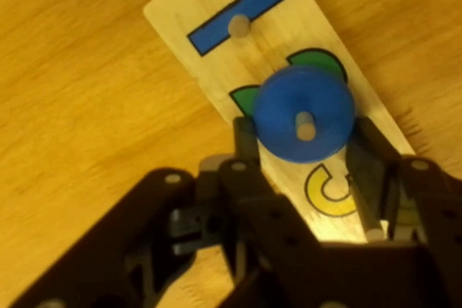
For the blue disk, the width is 3.7 centimetres.
